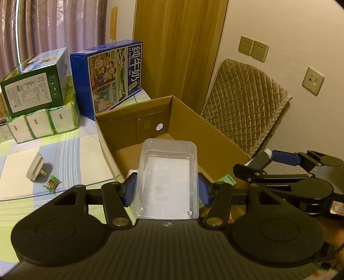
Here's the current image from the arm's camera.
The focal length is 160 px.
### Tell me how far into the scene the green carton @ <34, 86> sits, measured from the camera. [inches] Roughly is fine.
12 in

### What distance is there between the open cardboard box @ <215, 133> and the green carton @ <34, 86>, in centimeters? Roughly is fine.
49 cm

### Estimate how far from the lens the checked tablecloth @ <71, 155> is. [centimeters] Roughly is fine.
39 cm

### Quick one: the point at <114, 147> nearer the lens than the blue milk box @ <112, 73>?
yes

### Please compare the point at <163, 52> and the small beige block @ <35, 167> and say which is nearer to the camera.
the small beige block @ <35, 167>

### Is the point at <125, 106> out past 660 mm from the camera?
no

